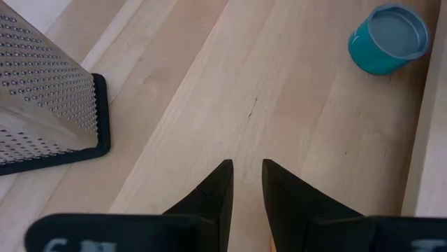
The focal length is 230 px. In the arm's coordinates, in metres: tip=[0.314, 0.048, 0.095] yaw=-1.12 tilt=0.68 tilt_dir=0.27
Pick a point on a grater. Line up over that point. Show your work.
Grater: pixel (45, 105)
Going straight down, the gripper lands at: (221, 184)
Gap right in the image ≈ -0.113 m
Gap up in the image ≈ 0.037 m
Image right, in the arm's axes = (cos(yaw), sin(yaw)) = (cos(-1.12), sin(-1.12)) = (0.436, -0.900)
Image up, in the arm's axes = (-sin(yaw), cos(yaw)) = (0.900, 0.436)
Move = gap right * image right + gap up * image up = -0.113 * (0.436, -0.900) + 0.037 * (0.900, 0.436) = (-0.016, 0.118) m
New position = tip + move = (0.314, 0.048) + (-0.016, 0.118) = (0.298, 0.166) m
Distance to move = sqrt((-0.016)^2 + 0.118^2) = 0.119 m
Lined up before the move (within 0.02 m)? 0.119 >= 0.02, so no
